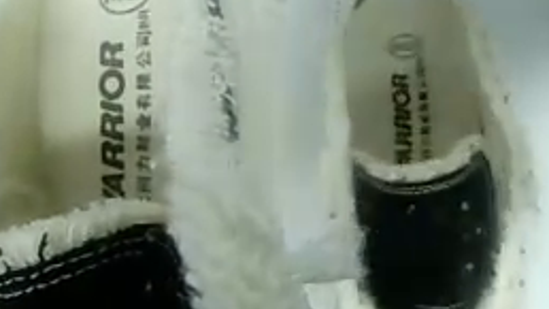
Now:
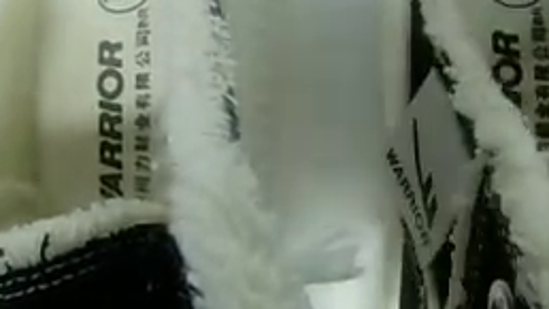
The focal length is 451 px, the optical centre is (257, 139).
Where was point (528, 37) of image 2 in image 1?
[414, 75]
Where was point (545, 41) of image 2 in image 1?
[424, 77]
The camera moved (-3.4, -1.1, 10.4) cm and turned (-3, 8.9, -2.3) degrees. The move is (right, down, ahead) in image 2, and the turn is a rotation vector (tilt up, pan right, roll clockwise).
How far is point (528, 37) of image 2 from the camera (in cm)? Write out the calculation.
In image 1: (414, 75)
Lens distortion: too large to triangulate
Estimated depth ~ 11.0 cm
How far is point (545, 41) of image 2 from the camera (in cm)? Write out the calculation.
In image 1: (424, 77)
Lens distortion: too large to triangulate
Estimated depth ~ 10.9 cm
